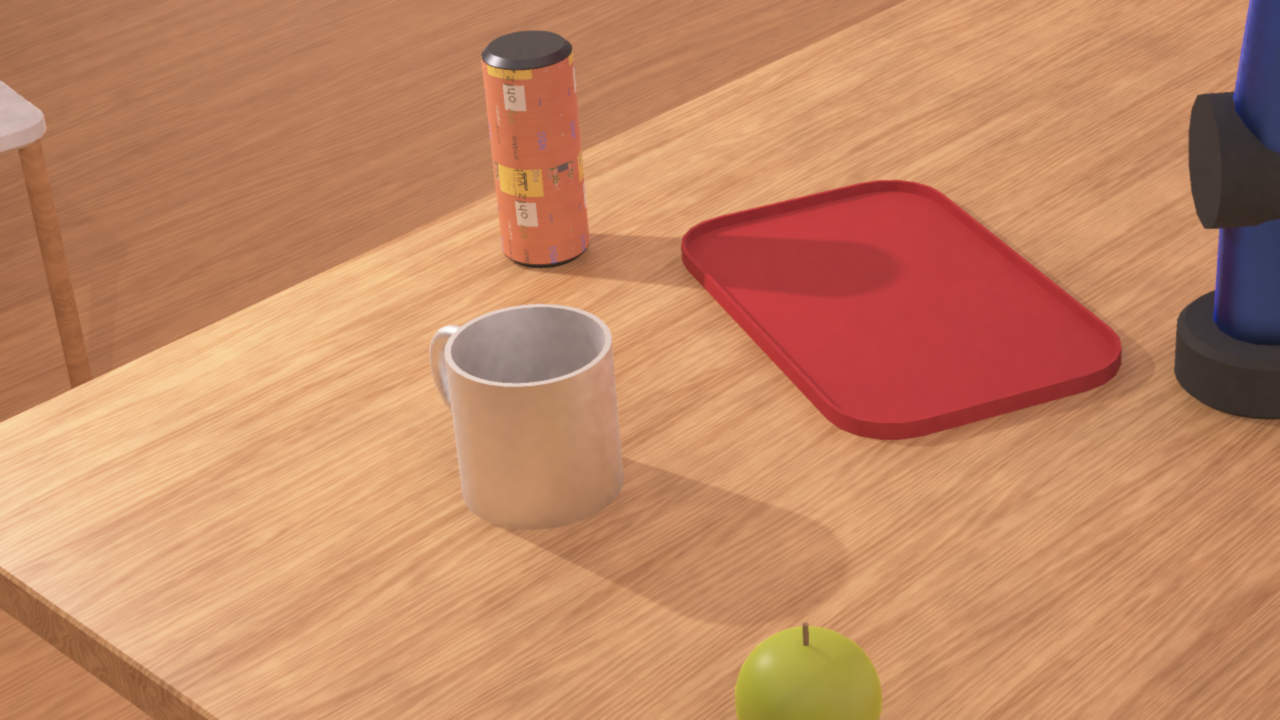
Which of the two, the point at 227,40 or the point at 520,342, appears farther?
the point at 227,40

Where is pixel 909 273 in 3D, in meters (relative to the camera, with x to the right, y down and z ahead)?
(0.156, -0.050, 1.304)

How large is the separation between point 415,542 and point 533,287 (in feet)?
0.87

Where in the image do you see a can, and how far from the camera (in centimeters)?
[536,148], 130.5 centimeters

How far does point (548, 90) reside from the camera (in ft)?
4.23

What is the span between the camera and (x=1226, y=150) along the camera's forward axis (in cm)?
108.4

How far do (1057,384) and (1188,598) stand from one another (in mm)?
183

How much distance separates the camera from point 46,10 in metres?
4.36

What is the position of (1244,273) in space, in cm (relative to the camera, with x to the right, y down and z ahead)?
(30.3, -4.3, 112.8)

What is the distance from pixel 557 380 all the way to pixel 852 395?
19.5 cm

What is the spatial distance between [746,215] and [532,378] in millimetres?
271

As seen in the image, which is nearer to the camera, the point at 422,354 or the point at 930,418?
the point at 930,418

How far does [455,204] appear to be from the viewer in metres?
3.47

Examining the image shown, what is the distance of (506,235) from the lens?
4.414 feet

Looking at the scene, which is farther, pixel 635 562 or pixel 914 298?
pixel 914 298

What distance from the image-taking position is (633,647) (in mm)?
1015

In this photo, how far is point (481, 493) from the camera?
110.6 centimetres

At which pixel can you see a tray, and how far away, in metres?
(898, 309), 1.267 metres

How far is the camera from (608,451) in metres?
1.11
